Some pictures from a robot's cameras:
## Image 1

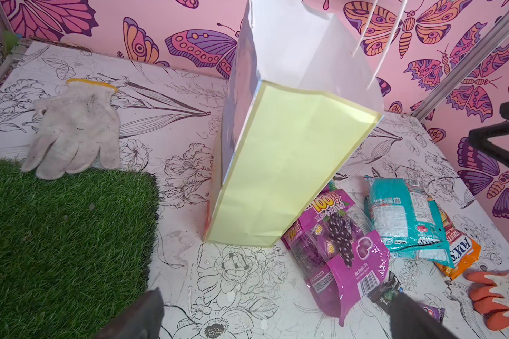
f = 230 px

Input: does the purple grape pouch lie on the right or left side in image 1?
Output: Right
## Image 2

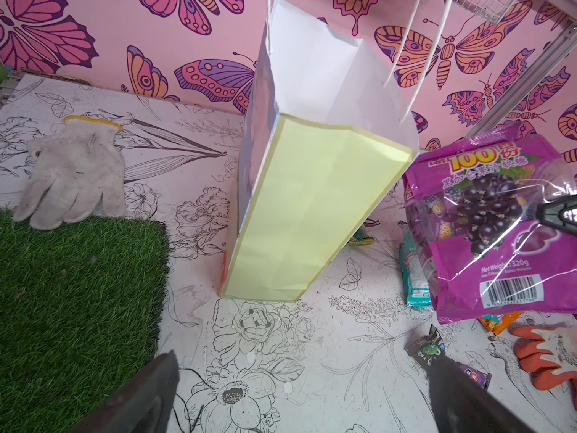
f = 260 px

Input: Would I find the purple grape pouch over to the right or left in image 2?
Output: Right
